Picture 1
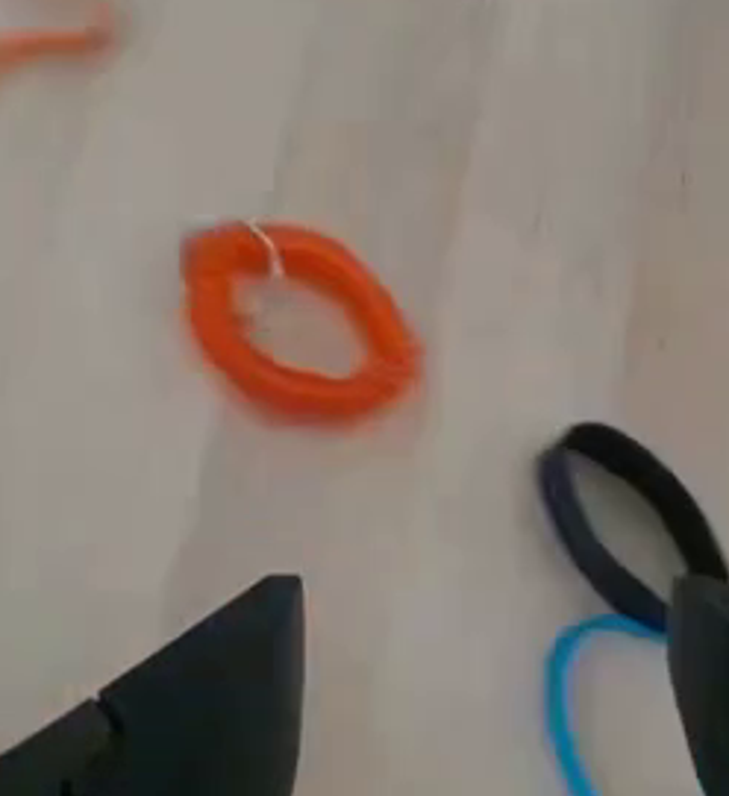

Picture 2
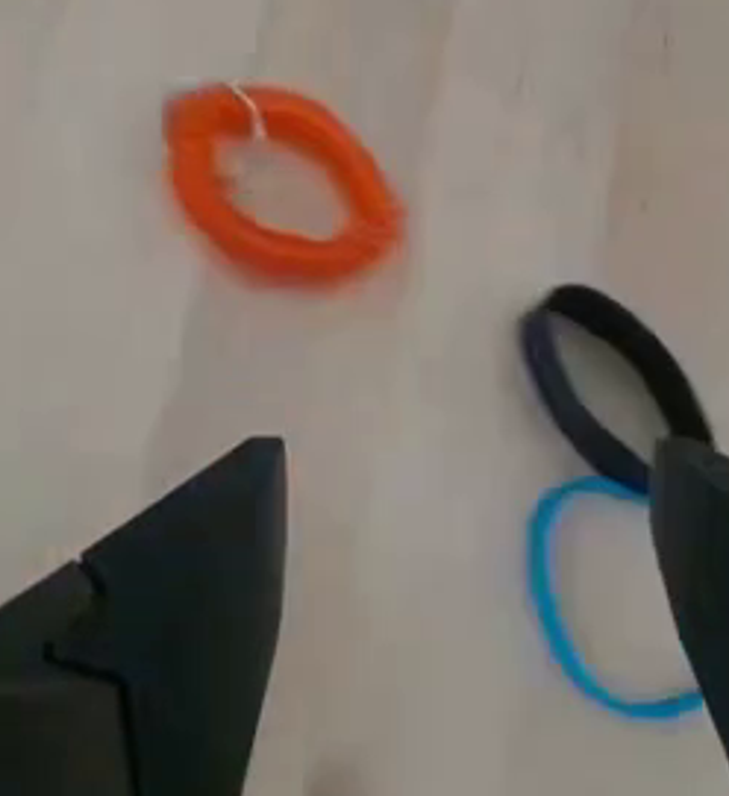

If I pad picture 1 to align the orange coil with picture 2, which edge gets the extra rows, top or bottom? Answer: bottom
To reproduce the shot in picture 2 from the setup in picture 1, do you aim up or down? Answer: down
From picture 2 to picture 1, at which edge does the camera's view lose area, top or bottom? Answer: bottom
